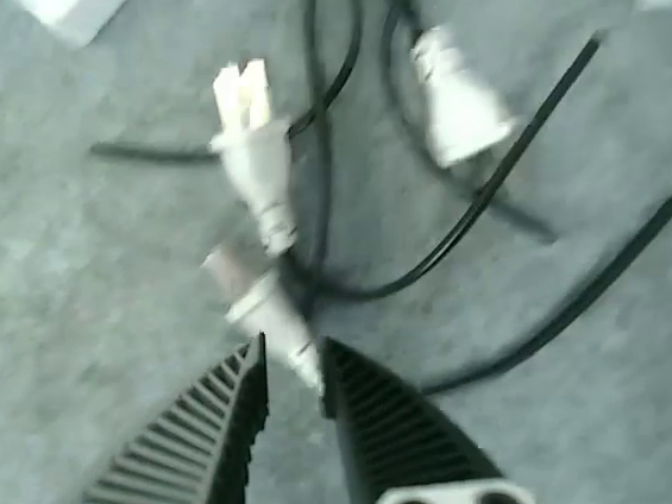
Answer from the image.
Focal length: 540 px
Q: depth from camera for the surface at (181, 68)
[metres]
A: Around 0.171 metres
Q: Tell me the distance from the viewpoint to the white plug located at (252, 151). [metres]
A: Around 0.155 metres
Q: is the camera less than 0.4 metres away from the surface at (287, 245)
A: Yes
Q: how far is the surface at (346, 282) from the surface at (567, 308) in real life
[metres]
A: Around 0.068 metres
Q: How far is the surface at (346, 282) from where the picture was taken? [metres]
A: Around 0.163 metres
